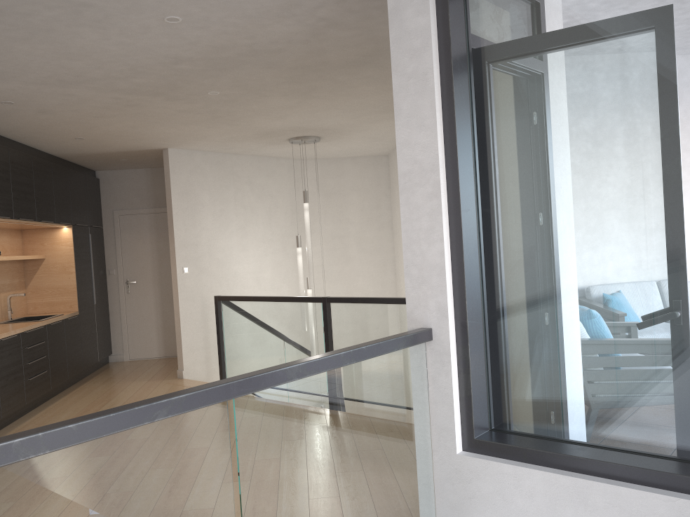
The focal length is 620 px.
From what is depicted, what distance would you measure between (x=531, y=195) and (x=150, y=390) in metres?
5.46

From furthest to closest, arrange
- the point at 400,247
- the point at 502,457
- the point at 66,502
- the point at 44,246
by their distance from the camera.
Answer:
the point at 400,247 → the point at 44,246 → the point at 502,457 → the point at 66,502

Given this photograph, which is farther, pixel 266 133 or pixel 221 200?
pixel 221 200

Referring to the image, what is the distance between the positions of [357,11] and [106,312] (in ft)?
21.6

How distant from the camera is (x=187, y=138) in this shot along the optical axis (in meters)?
6.67

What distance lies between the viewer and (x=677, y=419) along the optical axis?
82.7 inches

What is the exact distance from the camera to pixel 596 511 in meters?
2.13

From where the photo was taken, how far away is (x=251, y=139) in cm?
696

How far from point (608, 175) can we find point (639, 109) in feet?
0.78

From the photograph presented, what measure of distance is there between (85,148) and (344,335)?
12.2 ft

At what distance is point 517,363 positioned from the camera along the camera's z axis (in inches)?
97.0

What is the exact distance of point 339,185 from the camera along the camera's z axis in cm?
896

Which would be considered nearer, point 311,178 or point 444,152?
point 444,152

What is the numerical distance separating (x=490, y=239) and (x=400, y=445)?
88cm

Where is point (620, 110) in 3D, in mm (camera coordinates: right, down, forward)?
(954, -513, 2160)

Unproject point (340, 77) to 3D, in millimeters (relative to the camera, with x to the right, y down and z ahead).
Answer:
(-34, -1349, 4627)

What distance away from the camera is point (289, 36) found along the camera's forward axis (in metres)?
3.66

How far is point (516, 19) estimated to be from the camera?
238 cm

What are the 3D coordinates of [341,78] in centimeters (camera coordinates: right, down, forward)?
(-2, -135, 467)

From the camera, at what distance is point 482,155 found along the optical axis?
2506mm

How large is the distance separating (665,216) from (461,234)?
28.1 inches

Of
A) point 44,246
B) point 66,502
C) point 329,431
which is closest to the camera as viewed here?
point 66,502

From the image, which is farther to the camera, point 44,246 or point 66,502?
point 44,246
